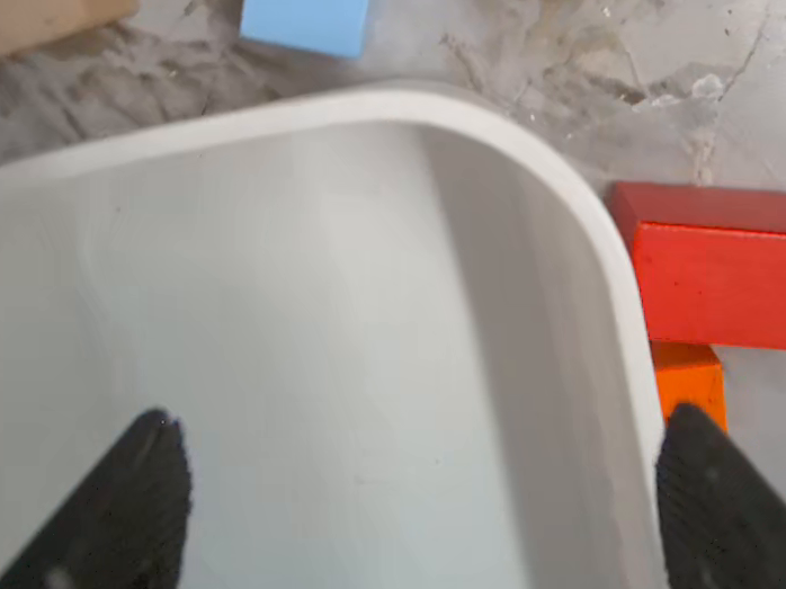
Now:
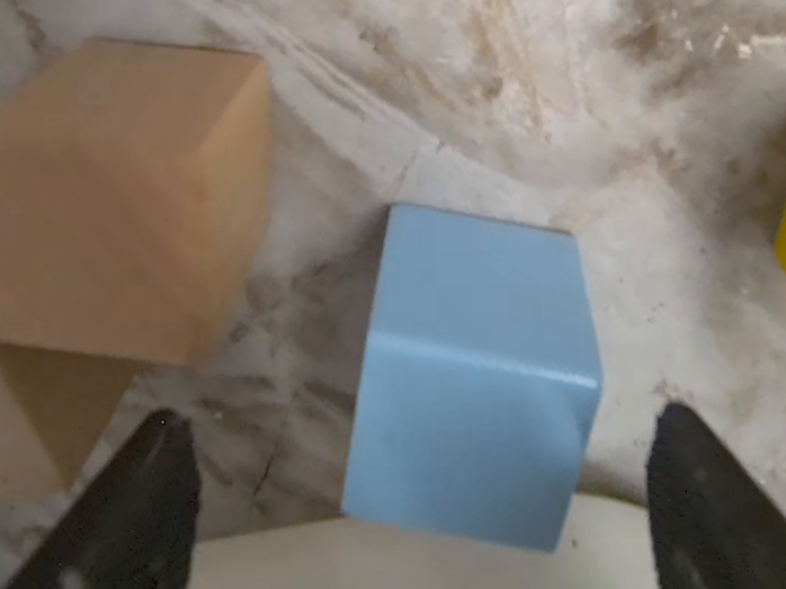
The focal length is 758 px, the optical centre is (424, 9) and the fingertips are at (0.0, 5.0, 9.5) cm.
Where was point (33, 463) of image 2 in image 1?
[72, 10]
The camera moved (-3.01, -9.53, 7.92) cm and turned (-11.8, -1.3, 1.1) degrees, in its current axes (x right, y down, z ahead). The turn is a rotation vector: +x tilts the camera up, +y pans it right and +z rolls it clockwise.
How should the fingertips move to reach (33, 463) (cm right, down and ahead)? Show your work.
Same point in image 1: (72, 10)
Lens distortion: small
With the camera's turn undone = (72, 10) rotated by (11.8, 1.3, -1.1) degrees = (84, -141)
Disparity in y = -141 - 463 = -604 px
Pixels from centre = -141 - 9 = -150 px
Depth = (focal length * move down - pixels from centre * move ahead) / disparity = (758 * (-9.53) - (-150) * 7.92) / (-604) = (-7223.74 - (-1188)) / (-604) = -6035.74 / (-604) = 10.0 cm
Right of the camera ~ -5.1 cm
Down from the camera ~ 5.6 cm
Offset = (right, down, depth) - fingertips = (-5.1, 5.6, 10.0) - (0.0, 5.0, 9.5) = (-5.1, 0.6, 0.5) cm
Would the fingertips close on that exact spot? no
